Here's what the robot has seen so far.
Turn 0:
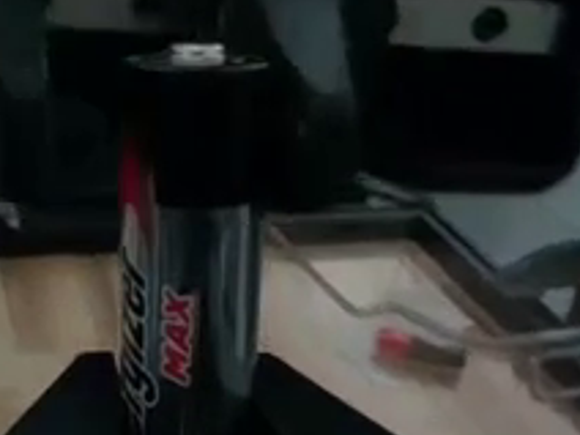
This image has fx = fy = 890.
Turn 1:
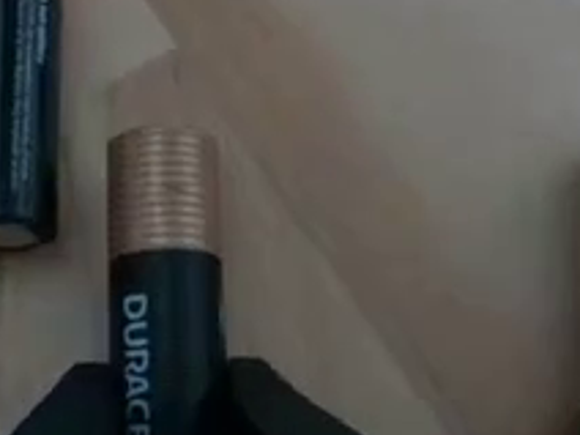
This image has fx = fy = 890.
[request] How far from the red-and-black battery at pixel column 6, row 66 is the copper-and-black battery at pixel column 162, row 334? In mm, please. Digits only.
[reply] 37
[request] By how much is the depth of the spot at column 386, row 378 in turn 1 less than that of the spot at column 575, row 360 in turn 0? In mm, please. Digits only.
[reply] 415
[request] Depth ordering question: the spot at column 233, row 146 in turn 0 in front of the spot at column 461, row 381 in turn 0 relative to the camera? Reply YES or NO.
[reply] YES.
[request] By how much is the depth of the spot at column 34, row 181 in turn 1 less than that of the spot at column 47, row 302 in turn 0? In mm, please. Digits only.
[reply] 408
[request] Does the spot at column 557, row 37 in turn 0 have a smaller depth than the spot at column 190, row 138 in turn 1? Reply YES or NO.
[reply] NO.
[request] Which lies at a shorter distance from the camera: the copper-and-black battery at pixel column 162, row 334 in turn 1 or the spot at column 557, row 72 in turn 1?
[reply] copper-and-black battery at pixel column 162, row 334 in turn 1
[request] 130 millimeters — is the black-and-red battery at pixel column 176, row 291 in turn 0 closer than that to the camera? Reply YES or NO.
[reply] YES.
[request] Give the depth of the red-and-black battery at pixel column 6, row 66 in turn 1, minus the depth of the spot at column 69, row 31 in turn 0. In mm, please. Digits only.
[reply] -51
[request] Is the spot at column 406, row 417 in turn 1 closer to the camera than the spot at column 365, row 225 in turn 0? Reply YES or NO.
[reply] YES.
